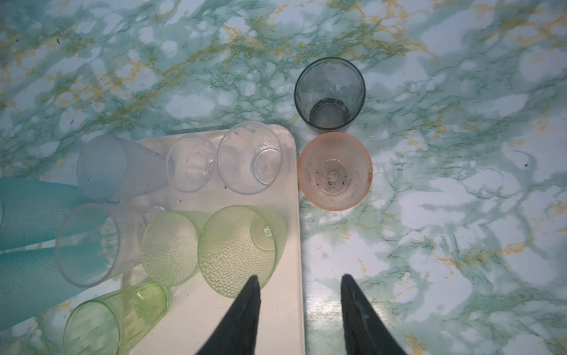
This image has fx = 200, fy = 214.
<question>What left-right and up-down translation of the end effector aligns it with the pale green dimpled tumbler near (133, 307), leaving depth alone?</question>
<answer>194 millimetres to the left and 152 millimetres down, then it's aligned.</answer>
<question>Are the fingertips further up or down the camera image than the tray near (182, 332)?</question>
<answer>In the camera image, the fingertips appear further up.</answer>
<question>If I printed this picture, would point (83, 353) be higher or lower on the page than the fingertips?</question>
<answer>Point (83, 353) is lower in the picture.</answer>
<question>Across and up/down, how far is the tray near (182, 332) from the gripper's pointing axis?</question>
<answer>The sideways and vertical offset from the gripper's axis to the tray near (182, 332) is 164 millimetres to the left and 229 millimetres down.</answer>
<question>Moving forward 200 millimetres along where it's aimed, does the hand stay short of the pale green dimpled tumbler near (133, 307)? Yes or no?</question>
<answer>no</answer>
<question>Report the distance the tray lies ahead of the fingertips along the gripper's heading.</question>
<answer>96 millimetres ahead.</answer>
